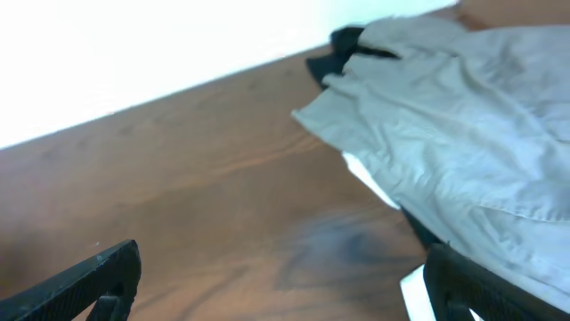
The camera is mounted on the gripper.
How deep is the cloth near 448,116 relative to the fingertips, in the gripper's pointing direction, in cm?
About 33.0 cm.
Which way is the cloth near 448,116, left or right of the gripper jaws?
Right.
